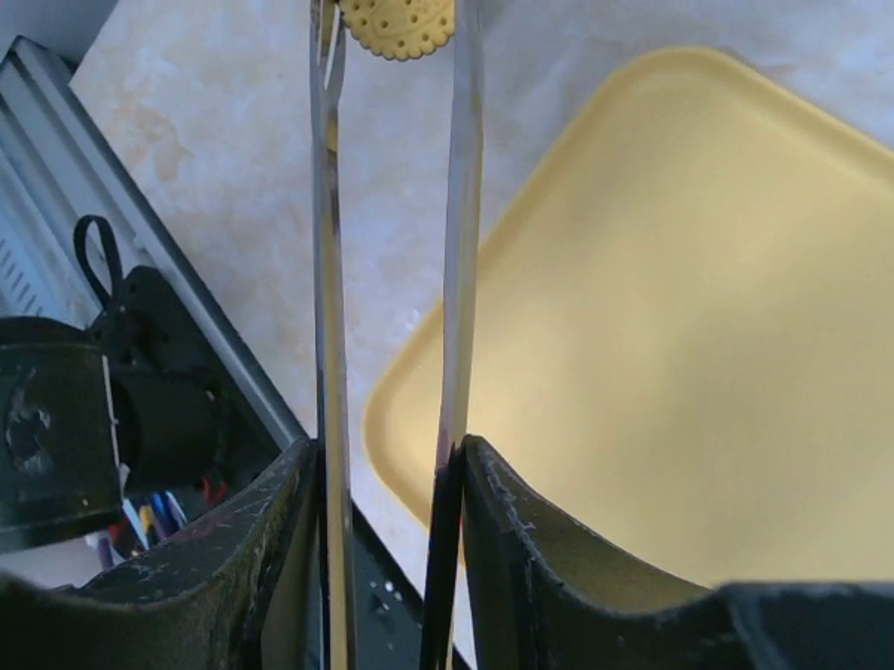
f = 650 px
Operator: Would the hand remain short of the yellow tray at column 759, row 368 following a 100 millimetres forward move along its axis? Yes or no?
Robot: no
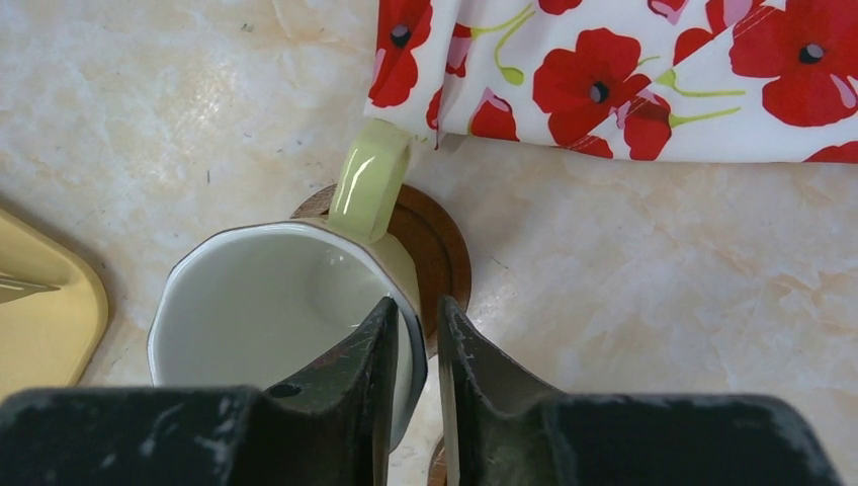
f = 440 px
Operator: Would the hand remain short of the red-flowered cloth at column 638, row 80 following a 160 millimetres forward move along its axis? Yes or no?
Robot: no
